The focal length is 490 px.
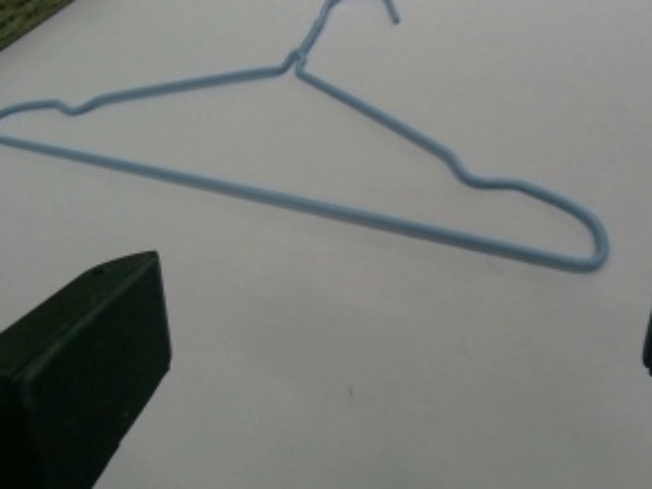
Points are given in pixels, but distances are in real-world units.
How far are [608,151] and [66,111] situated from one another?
0.34m

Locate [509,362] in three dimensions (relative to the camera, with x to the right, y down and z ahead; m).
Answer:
(0.073, 0.046, 0.187)

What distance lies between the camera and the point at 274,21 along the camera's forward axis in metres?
0.36

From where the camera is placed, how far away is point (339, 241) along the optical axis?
0.780 feet

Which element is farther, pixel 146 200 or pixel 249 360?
pixel 146 200

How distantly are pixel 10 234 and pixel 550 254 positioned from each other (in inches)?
11.35

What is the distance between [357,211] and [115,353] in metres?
0.18

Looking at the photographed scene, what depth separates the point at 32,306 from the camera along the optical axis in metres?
0.25

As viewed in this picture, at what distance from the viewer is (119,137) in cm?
31.8

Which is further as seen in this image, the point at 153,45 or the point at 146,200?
the point at 153,45

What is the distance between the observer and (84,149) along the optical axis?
1.047ft

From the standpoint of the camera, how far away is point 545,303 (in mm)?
198

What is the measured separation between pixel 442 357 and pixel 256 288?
3.62 inches

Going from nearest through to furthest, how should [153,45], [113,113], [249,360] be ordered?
[249,360]
[113,113]
[153,45]

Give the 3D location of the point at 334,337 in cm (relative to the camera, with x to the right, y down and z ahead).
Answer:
(0.4, 4.0, 21.0)

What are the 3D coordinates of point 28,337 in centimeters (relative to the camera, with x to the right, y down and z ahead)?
(-3.8, 1.2, 6.5)

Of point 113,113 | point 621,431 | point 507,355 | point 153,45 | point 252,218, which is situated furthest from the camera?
point 153,45

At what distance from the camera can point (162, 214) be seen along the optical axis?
272 millimetres

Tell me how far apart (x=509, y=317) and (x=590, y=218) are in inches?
2.50

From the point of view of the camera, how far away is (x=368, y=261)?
0.23 m

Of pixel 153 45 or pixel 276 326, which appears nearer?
pixel 276 326

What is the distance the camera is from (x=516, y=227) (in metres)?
0.22

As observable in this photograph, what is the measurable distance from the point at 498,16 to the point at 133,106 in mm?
250
